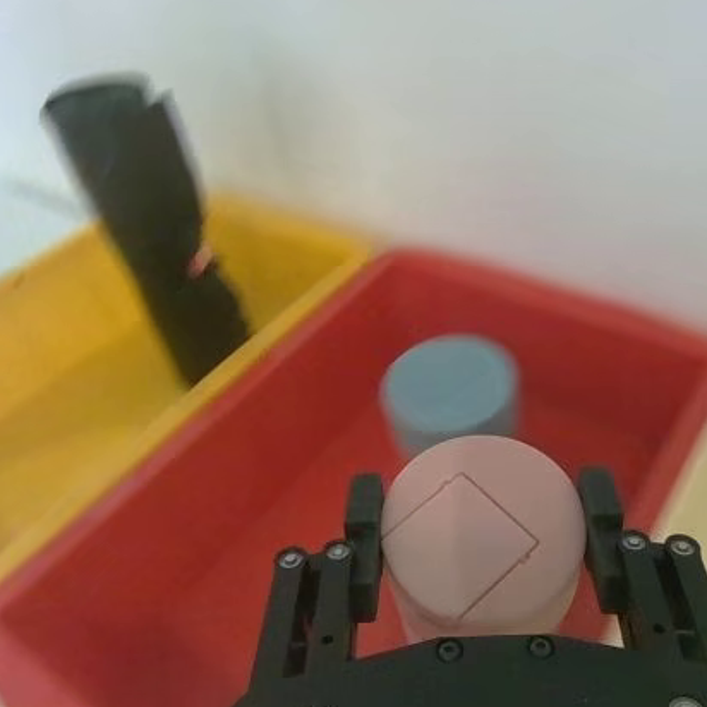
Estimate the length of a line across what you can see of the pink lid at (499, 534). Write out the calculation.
Real size ≈ 4.7 cm
Edge pixels: (383, 542), (585, 529)
Size in pixels = √((585 − 383)² + (542 − 529)²) = 202 px
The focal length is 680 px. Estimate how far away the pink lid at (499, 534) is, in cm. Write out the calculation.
Distance from the camera = focal length × real size ÷ size in pixels = 680 × 4.7 ÷ 202 = 15.8 cm
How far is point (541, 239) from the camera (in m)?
0.373
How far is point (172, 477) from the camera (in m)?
0.292
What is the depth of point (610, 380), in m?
0.350
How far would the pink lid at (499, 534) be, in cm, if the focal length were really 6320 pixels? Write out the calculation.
Distance from the camera = focal length × real size ÷ size in pixels = 6320 × 4.7 ÷ 202 = 147.0 cm
